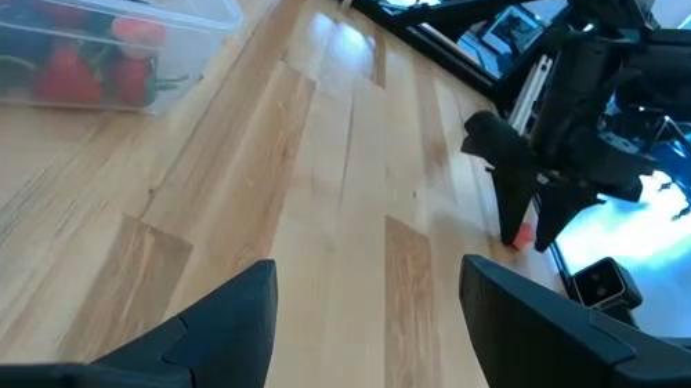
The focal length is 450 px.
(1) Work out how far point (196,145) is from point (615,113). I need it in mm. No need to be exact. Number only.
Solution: 361
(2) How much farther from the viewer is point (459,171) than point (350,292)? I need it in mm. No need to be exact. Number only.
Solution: 224
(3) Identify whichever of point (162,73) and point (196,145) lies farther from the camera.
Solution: point (196,145)
